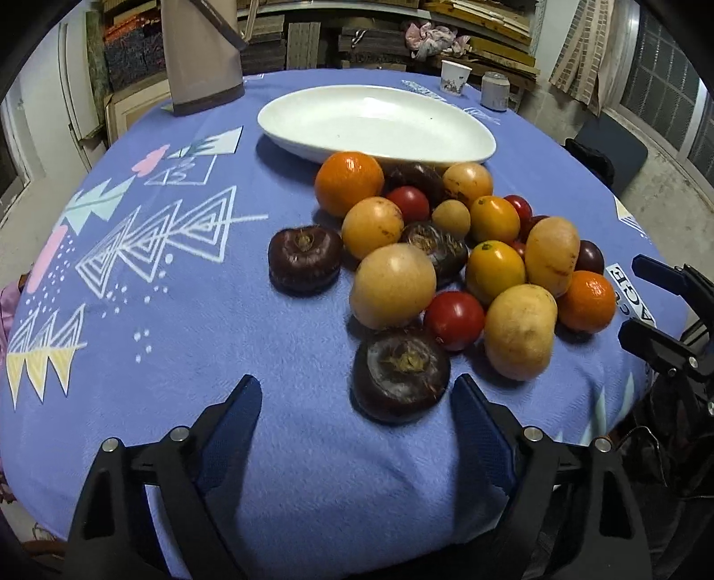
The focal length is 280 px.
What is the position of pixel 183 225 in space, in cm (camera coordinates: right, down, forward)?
(-13.6, -6.2, 17.7)

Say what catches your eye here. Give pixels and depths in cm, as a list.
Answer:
- plate [377,123]: 28.6 cm

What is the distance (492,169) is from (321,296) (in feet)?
0.836

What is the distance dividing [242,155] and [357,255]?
20.0 cm

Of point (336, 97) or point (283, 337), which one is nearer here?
point (283, 337)

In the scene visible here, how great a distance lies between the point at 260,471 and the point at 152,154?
40.6cm

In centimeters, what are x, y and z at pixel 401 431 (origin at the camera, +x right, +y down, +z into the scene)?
(1.9, 5.6, 11.0)

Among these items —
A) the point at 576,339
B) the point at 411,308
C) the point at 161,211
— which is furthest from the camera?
the point at 161,211

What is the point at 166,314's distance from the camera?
0.135m

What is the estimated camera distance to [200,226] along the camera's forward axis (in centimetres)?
17.6

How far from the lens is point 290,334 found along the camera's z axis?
0.135 meters

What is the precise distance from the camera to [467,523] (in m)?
0.086

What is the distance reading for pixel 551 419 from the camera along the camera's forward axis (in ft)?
0.367

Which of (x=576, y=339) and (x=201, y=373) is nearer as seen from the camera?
(x=201, y=373)

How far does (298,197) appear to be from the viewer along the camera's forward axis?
19.8 cm

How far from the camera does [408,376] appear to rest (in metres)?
0.106

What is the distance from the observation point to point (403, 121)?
0.981 ft

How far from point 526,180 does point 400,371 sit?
0.970ft
